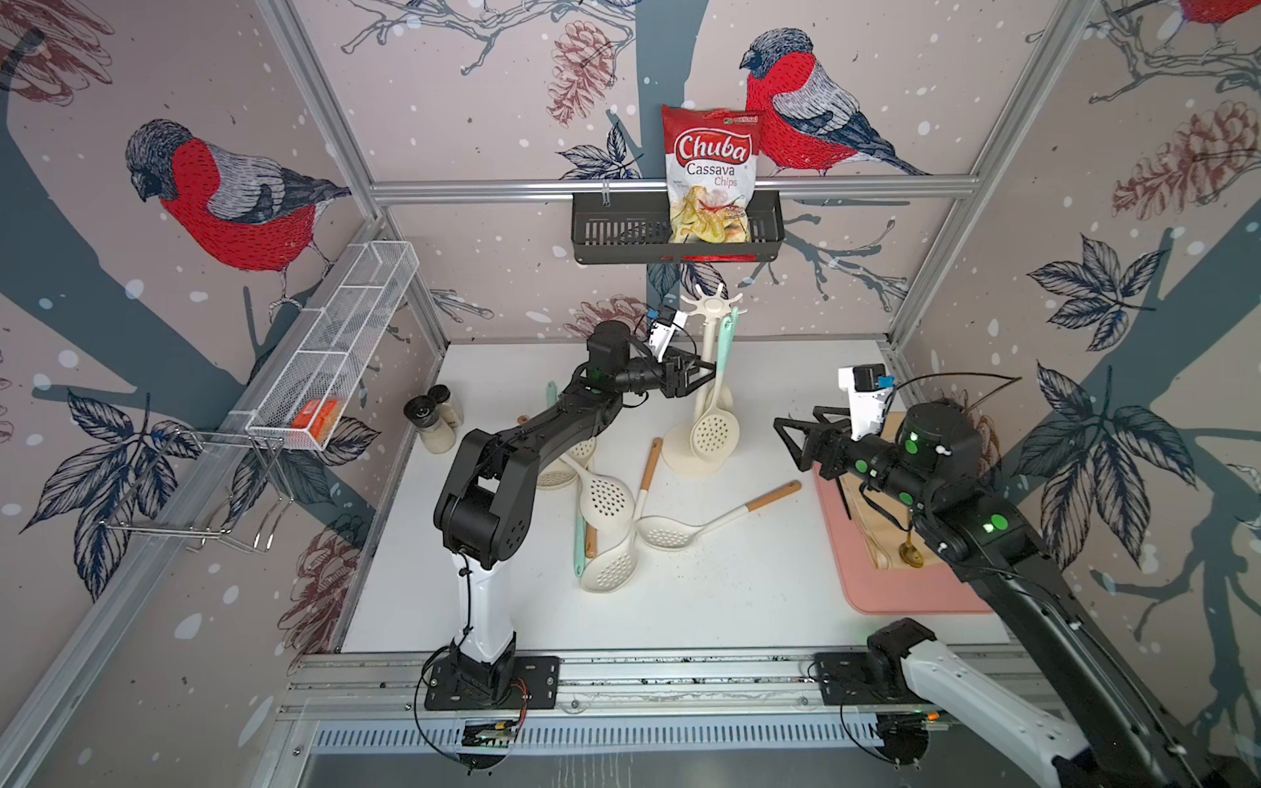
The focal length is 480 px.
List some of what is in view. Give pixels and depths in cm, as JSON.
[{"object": "cream salt shaker", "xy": [439, 392], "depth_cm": 100.2}, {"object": "black lid pepper shaker", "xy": [421, 410], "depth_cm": 95.4}]
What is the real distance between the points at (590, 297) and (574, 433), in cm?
60.4
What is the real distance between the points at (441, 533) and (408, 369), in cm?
69.9
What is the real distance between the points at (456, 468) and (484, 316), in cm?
76.4
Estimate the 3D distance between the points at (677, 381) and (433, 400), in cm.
51.3
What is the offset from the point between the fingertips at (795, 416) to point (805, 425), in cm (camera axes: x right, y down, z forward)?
-1.4, 0.5, -8.2
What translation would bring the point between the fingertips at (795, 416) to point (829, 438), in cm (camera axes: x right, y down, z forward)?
1.0, 1.9, -10.1
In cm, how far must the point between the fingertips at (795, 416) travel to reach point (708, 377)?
16.9
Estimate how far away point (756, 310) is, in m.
1.23
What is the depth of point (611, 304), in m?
1.21
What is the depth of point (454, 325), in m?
1.23
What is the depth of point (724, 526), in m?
0.91
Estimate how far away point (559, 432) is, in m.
0.62
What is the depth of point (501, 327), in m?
1.25
